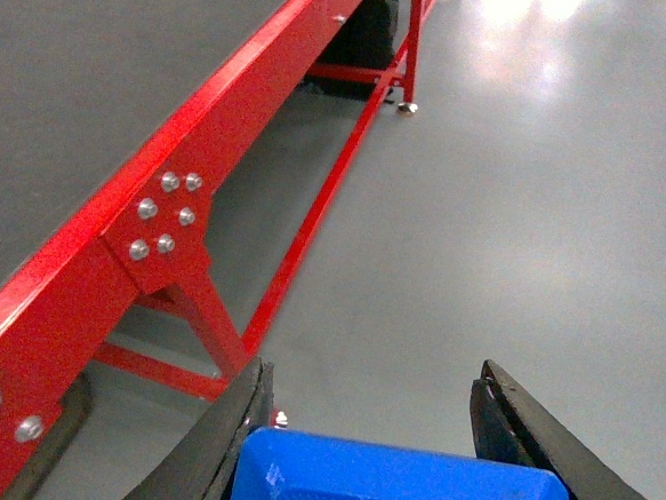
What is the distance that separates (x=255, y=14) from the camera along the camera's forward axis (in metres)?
0.66

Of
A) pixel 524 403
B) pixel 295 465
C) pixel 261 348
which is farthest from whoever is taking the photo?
pixel 261 348

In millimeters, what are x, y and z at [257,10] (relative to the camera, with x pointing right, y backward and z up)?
(-110, -673, 349)

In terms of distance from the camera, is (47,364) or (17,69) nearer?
(47,364)

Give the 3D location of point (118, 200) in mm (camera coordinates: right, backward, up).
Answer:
(-193, -414, 44)

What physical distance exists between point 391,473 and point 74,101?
0.58 m

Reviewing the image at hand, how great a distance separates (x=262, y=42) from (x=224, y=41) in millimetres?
50

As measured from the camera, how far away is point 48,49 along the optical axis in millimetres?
623

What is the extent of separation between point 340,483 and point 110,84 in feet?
1.96

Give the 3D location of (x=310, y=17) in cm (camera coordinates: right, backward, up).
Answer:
(-3.7, -73.5, 37.0)

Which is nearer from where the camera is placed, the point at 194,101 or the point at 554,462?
the point at 554,462

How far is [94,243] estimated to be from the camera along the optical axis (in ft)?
1.27

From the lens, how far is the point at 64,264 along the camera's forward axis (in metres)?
0.36

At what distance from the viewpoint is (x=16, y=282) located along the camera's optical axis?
0.35m

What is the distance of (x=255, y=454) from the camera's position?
0.07 m

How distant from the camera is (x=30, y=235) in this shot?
0.38 m

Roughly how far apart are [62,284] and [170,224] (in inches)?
5.18

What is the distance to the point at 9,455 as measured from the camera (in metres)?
0.34

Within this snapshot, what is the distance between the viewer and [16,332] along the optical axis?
12.96 inches

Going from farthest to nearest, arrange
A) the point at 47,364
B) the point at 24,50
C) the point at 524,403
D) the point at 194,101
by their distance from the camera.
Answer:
the point at 24,50
the point at 194,101
the point at 47,364
the point at 524,403

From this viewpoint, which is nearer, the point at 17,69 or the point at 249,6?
the point at 17,69
